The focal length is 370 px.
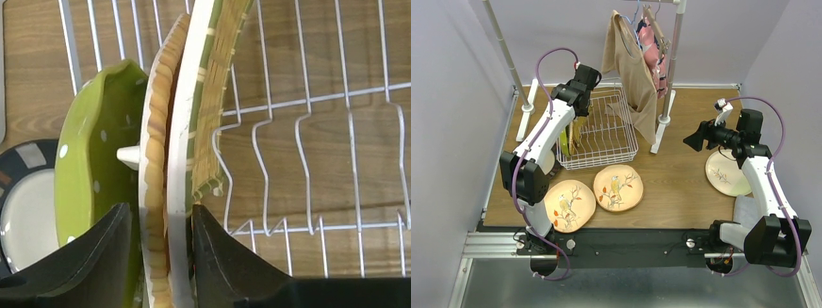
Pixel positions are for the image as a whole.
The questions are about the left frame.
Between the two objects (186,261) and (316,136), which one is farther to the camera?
(316,136)

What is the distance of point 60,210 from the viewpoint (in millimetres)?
172

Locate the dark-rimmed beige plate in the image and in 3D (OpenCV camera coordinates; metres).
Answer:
(4, 219), at (-0.228, 0.074, 0.398)

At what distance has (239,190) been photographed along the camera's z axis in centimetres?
35.5

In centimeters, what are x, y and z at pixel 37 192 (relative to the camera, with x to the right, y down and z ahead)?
(-18.4, 4.2, 38.9)

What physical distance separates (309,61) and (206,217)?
0.811 feet

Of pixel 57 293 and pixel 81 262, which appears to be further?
pixel 81 262

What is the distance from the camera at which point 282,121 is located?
0.341 meters

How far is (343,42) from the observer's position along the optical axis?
323 millimetres

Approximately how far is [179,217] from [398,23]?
0.280m

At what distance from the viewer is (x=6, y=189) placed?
1.282ft

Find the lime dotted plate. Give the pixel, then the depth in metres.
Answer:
(94, 161), 0.173 metres

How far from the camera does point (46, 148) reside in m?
0.368

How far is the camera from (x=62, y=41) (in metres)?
0.377

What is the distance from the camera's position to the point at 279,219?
0.350 metres

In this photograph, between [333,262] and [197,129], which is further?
[333,262]

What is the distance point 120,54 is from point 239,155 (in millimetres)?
154

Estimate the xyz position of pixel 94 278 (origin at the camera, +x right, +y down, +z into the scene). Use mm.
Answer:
(-25, 28, 80)

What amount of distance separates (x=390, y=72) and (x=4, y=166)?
1.261ft
